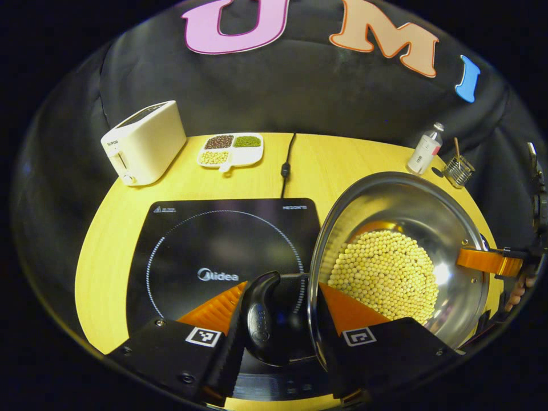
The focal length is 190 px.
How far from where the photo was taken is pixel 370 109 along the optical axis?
38.9cm

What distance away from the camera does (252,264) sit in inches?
7.69

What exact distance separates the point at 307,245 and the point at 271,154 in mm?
275

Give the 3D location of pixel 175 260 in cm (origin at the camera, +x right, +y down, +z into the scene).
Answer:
(-12.3, 7.5, 19.3)

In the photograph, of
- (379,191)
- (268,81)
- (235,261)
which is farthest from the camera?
(268,81)

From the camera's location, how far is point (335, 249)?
0.183 m

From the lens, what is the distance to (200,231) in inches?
8.69

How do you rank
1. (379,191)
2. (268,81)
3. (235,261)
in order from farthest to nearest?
1. (268,81)
2. (235,261)
3. (379,191)

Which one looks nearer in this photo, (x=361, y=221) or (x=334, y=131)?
(x=361, y=221)

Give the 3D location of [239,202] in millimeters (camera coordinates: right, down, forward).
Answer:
(-49, -4, 254)

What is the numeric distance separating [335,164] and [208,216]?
1.010 feet

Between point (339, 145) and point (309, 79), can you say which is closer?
point (309, 79)

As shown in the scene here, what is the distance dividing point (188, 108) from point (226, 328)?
0.553 metres

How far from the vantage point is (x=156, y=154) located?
12.54 inches

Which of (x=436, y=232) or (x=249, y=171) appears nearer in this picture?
(x=436, y=232)

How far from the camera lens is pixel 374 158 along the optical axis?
424 mm

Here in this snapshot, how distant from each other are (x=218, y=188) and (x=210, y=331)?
305 mm

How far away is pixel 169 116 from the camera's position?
0.334m

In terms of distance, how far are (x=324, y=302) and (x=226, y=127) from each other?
525 mm

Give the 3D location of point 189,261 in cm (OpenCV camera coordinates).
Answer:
(-10.2, 7.6, 19.3)

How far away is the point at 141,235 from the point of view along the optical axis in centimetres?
21.6

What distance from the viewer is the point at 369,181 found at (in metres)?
0.165

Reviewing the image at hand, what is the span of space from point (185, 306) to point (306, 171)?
34.5 centimetres
